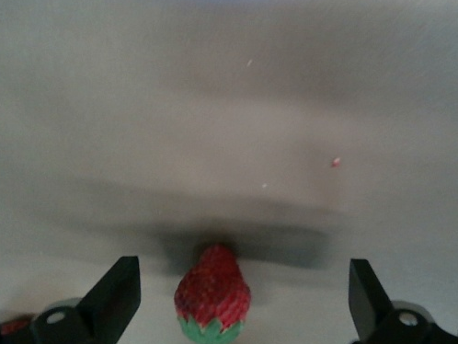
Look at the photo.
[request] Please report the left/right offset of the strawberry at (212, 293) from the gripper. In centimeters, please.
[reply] left 1.3 centimeters
